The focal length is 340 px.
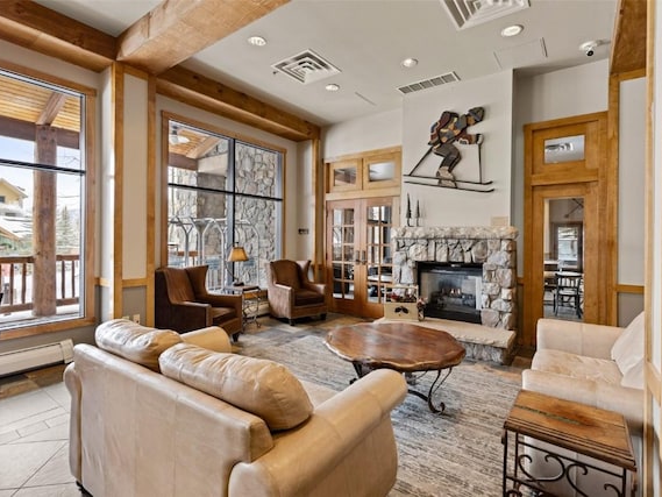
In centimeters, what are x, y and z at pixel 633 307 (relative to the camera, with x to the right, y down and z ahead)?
(322, 63, 359)

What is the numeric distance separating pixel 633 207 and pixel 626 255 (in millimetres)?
511

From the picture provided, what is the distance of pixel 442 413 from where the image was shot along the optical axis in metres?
2.59

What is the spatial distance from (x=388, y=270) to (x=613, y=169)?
3153 mm

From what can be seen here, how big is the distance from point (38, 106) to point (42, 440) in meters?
3.39

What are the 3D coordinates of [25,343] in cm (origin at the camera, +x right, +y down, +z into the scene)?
(-295, 92, 332)

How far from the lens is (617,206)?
12.1ft

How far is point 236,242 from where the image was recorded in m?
5.61

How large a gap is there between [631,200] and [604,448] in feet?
11.3

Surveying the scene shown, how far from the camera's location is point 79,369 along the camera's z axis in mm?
1699

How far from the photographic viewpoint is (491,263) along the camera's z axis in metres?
4.21

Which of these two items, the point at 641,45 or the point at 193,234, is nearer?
the point at 641,45

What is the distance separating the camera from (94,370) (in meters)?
1.60

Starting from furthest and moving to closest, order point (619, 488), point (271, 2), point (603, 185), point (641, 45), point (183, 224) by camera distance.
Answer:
point (183, 224)
point (603, 185)
point (641, 45)
point (271, 2)
point (619, 488)

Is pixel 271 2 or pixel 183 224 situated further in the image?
pixel 183 224

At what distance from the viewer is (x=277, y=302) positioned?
538 cm

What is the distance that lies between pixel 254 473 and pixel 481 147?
14.6 ft

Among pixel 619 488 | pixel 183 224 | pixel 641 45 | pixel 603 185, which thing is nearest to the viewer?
pixel 619 488

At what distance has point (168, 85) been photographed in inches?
164

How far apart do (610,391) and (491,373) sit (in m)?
1.88

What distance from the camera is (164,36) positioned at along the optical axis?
3079 millimetres

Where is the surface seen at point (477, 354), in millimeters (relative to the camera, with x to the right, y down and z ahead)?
(1647, 1191, 3818)
